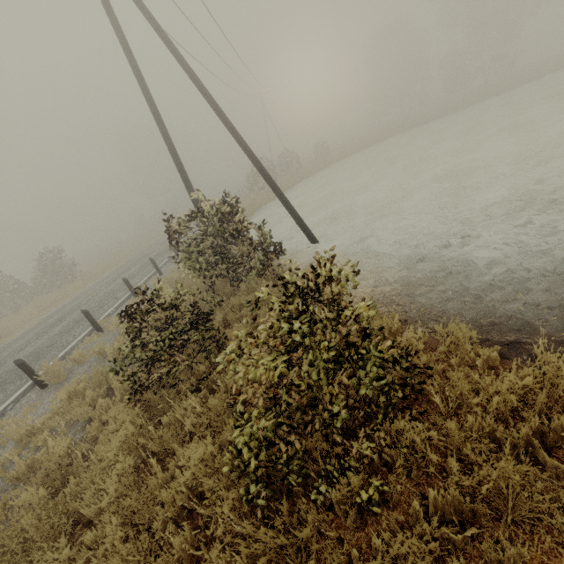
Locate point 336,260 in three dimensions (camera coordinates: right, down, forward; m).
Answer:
(1.65, -0.66, 8.58)

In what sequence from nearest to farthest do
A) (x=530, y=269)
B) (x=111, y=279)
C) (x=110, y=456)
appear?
(x=110, y=456), (x=530, y=269), (x=111, y=279)

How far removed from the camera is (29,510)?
4.06 m

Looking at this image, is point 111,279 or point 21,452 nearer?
point 21,452

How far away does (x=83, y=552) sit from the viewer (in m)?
3.26

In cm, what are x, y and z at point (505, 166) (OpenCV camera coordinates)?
(849, -440, 1072)

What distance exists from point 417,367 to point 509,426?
1339 mm

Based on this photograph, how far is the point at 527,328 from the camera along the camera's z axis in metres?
3.98

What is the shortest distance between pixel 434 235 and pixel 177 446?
25.1 ft

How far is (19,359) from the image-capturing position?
7.61 m

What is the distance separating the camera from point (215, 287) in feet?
25.5

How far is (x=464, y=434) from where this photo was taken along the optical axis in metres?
2.92

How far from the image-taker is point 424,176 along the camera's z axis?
44.9 ft

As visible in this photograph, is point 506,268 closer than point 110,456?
No

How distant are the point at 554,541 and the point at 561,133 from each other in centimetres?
1568

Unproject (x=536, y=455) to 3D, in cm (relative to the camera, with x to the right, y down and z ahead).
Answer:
(242, 165, 268)

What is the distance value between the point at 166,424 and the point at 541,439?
194 inches

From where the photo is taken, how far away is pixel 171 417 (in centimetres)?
473

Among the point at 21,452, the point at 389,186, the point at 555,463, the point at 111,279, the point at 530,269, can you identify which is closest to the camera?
the point at 555,463

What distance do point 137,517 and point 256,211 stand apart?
836 inches

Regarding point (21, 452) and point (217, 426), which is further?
point (21, 452)
